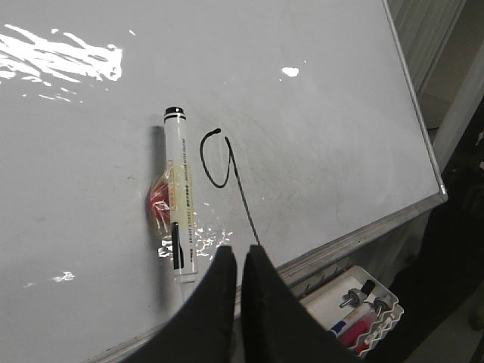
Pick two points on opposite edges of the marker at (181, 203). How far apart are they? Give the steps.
Real size ~ 1.5 cm
Edge pixels: (169, 204), (192, 203)
Size in pixels = sqrt((192 - 169)**2 + (204 - 203)**2) = 23 px
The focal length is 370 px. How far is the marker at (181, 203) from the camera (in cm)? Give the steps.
Distance from the camera = focal length * real size / size in pixels = 370 * 1.5 / 23 = 24.1 cm
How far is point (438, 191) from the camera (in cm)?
65.7
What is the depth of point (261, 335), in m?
0.08
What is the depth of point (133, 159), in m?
0.25
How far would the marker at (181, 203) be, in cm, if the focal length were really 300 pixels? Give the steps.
Distance from the camera = focal length * real size / size in pixels = 300 * 1.5 / 23 = 19.6 cm
